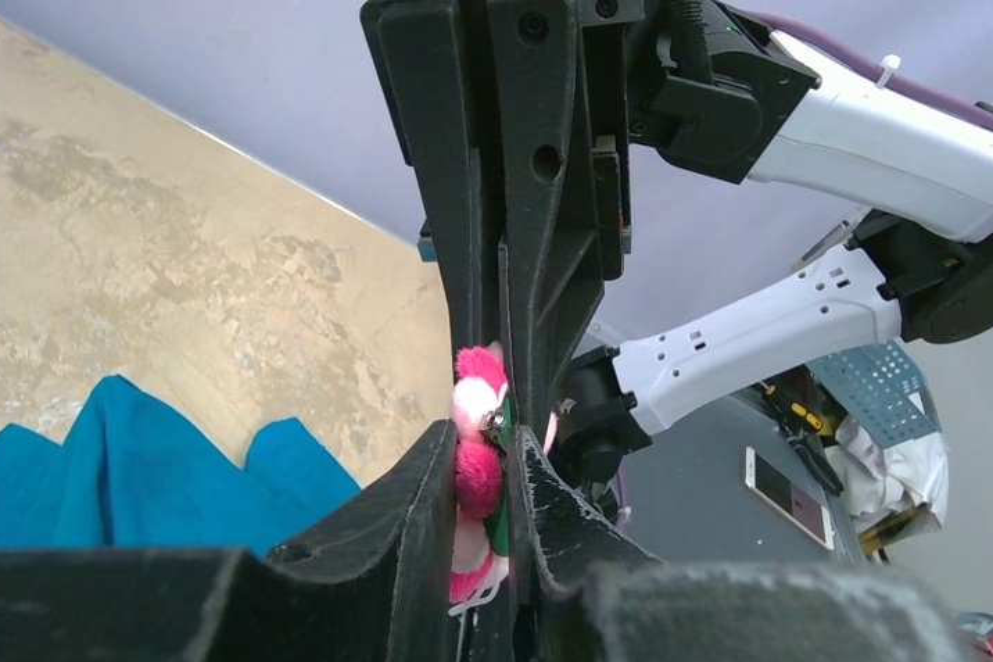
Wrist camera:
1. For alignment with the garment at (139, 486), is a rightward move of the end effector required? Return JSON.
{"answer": false}
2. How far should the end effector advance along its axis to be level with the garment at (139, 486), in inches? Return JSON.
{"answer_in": 2.6}
